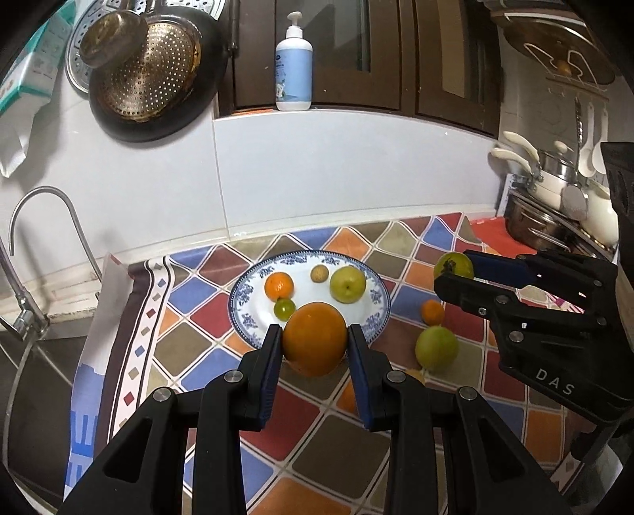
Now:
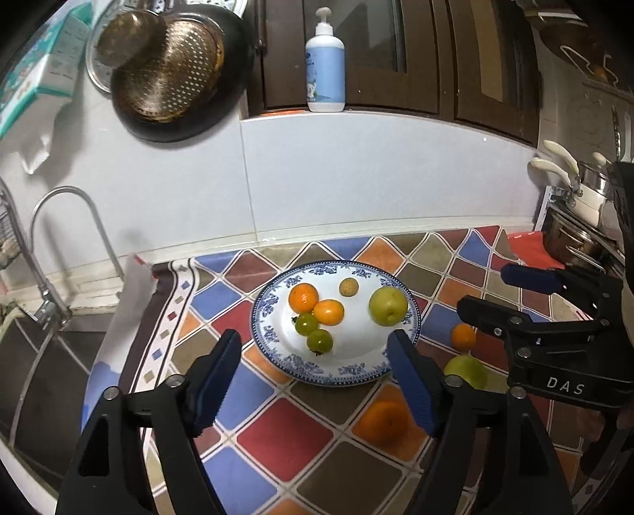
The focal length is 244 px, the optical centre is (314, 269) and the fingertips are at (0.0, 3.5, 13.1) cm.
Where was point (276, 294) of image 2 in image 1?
[251, 284]
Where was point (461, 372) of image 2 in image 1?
[433, 341]
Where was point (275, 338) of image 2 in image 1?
[253, 324]
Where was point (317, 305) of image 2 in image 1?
[292, 291]
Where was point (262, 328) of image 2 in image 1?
[240, 316]
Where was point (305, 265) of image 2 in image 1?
[276, 256]
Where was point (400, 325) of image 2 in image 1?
[370, 306]
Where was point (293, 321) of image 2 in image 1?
[271, 308]
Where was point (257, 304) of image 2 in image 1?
[233, 295]
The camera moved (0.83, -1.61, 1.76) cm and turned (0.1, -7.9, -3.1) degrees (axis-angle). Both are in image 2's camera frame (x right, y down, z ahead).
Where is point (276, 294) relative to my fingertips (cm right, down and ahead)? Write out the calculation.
In image 1: (251, 284)
Lens distortion: small
With the camera's turn undone = (251, 284) rotated by (-0.1, 7.9, 3.1) degrees = (285, 282)
Parallax in y = 282 - 294 = -12 px
Pixels from centre = 282 - 269 = 13 px
Depth = (focal length × move down - pixels from centre × move ahead) / parallax = (244 × (-1.61) - 13 × 1.76) / (-12) = (-392.84 - 22.88) / (-12) = -415.72 / (-12) = 34.6 cm
Right of the camera = (x - centre x) × depth / focal length = (276 - 314) × 34.6 / 244 = -5.4 cm
Down from the camera = (y - centre y) × depth / focal length = (294 - 269) × 34.6 / 244 = 3.5 cm
Offset = (right, down, depth) - fingertips = (-5.4, 3.5, 34.6) - (0.0, 3.5, 13.1) = (-5.4, 0.0, 21.5) cm
Between the fingers? no
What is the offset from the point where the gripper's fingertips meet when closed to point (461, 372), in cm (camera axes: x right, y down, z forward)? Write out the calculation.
In image 1: (433, 341)
Lens distortion: too large to triangulate
Depth by eye ≈ 18.6 cm
Right of the camera ≈ 14.1 cm
Down from the camera ≈ 9.8 cm
Offset = (right, down, depth) - fingertips = (14.1, 9.8, 18.6) - (0.0, 3.5, 13.1) = (14.1, 6.3, 5.5) cm
Between the fingers? no
